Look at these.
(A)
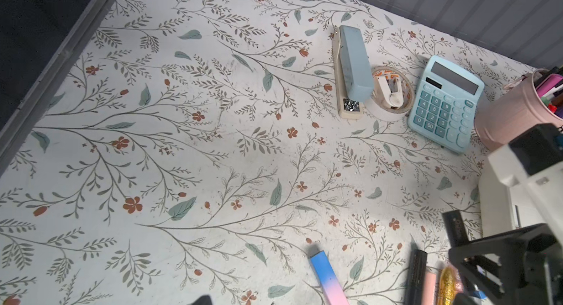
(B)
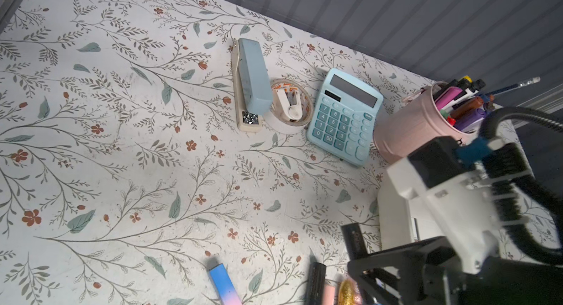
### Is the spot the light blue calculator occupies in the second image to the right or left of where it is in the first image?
Left.

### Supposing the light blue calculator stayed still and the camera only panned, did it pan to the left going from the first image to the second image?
No.

